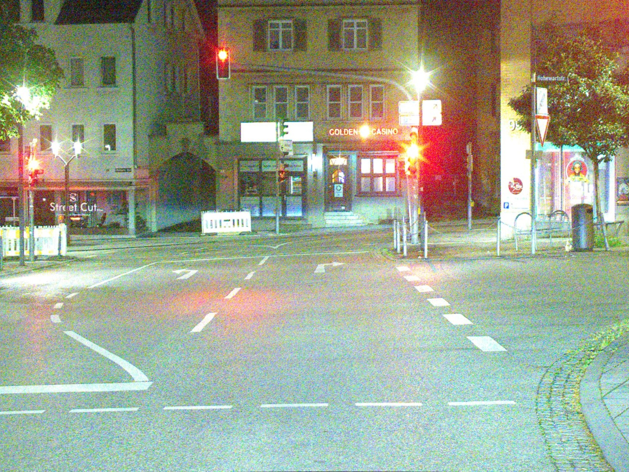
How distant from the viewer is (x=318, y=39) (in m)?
62.9

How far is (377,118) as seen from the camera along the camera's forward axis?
6292 centimetres

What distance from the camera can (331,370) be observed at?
12441mm

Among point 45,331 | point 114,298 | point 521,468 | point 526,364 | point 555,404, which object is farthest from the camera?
point 114,298

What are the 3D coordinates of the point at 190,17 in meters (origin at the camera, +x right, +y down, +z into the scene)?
(-6.30, -10.98, 68.28)

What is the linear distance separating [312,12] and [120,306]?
141 ft

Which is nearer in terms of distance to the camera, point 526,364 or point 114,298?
point 526,364

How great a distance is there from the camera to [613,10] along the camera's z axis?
4016 centimetres

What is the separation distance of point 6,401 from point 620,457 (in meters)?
5.17

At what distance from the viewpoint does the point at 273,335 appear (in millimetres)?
15904

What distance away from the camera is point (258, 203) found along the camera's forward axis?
63.9m

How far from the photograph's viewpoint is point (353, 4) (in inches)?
2471

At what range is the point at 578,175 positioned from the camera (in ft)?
135

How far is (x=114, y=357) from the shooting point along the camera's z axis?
13918 mm

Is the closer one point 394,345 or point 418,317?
point 394,345

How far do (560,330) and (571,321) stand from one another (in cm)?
102

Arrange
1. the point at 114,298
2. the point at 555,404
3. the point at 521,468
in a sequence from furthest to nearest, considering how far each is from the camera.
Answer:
the point at 114,298
the point at 555,404
the point at 521,468

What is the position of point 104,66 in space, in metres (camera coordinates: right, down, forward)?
(-9.72, -7.78, 62.50)

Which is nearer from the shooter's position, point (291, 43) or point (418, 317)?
point (418, 317)

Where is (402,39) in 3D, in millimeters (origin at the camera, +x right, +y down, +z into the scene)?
(4095, -9104, 62652)

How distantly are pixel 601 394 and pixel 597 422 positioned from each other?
1.33 m

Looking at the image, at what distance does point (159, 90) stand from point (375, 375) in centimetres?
5337

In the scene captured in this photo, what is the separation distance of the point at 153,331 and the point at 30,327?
1.95 m
